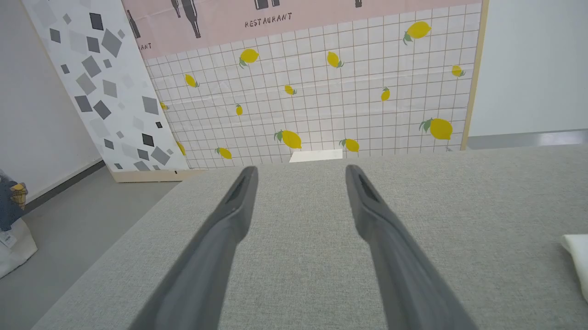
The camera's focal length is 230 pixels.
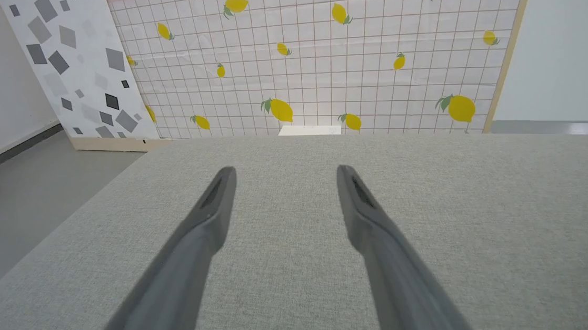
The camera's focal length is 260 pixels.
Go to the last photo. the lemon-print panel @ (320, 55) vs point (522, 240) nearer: point (522, 240)
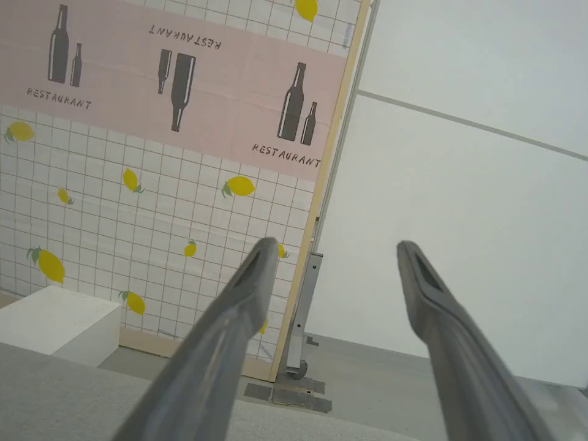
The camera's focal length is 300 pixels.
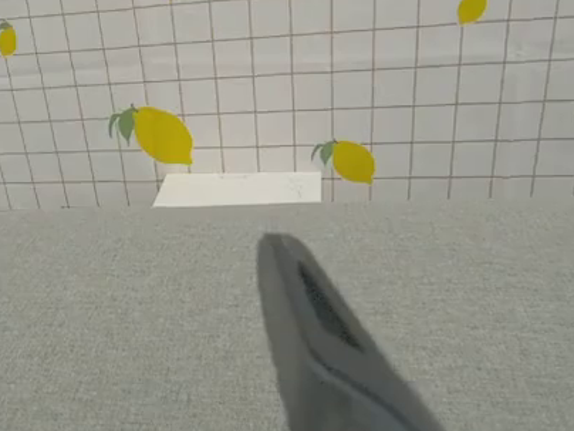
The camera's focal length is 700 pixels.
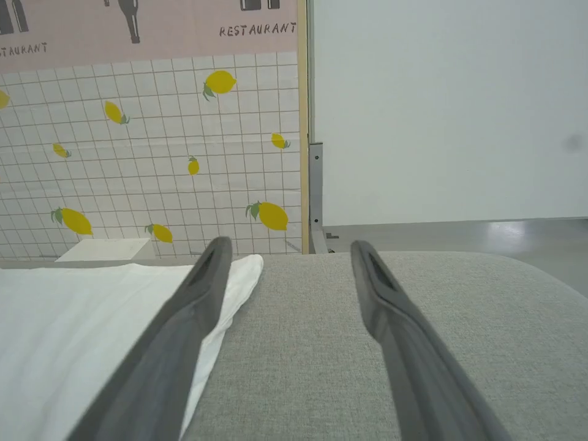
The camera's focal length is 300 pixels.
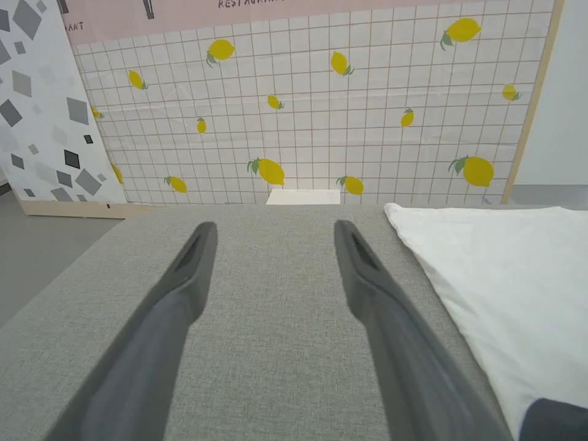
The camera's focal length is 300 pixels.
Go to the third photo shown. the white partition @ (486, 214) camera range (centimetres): 92.7
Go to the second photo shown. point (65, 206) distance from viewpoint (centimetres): 96.6
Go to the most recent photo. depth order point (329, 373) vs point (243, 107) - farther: point (243, 107)
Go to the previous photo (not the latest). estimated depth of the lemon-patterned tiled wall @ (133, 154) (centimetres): 80.0
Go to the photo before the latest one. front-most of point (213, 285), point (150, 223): point (213, 285)
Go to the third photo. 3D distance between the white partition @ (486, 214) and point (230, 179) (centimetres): 80.9
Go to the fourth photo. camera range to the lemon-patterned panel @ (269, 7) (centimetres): 92.1
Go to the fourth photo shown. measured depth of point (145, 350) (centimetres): 32.9
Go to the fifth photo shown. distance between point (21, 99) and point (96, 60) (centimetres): 24.5
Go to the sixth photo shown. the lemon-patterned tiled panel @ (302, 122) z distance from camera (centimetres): 88.5
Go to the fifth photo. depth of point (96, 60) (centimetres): 70.0
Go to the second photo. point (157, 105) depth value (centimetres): 105.7
